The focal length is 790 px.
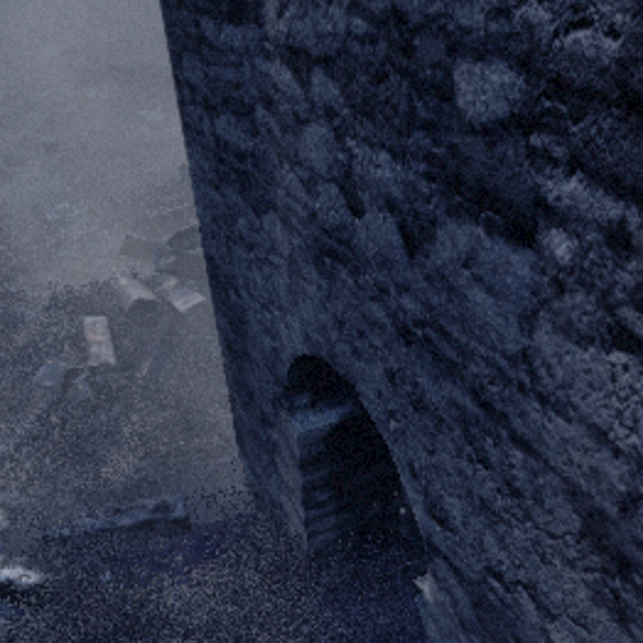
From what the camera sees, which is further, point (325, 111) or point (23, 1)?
point (23, 1)

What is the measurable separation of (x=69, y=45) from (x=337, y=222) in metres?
17.5

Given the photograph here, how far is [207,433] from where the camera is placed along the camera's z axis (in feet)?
17.7

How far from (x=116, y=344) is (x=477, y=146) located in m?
5.02

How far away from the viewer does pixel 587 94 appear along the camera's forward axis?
1441 mm

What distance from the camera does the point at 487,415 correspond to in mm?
2049

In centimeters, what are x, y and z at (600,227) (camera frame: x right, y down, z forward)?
(47, -16, 150)

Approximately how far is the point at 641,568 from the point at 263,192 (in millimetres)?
1943

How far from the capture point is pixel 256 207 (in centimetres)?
324

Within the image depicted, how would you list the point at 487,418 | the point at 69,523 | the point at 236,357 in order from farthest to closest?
the point at 69,523 → the point at 236,357 → the point at 487,418

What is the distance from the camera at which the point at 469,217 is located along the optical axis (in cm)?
186

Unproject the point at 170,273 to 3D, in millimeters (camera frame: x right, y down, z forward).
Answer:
(-1369, -416, 6856)

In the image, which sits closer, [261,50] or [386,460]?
[261,50]

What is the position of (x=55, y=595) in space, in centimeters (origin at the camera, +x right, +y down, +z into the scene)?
(-151, 155, 418)

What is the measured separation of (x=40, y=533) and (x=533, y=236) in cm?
413

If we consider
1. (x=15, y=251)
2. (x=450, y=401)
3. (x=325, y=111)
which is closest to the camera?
(x=450, y=401)

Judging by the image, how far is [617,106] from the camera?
139 centimetres

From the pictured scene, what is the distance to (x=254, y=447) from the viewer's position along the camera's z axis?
460 cm

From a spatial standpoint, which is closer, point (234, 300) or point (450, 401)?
point (450, 401)

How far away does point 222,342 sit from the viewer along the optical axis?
4.56 m

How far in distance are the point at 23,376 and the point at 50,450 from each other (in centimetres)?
142

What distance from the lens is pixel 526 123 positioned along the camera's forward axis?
1.60 metres

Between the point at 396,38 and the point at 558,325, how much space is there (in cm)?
77
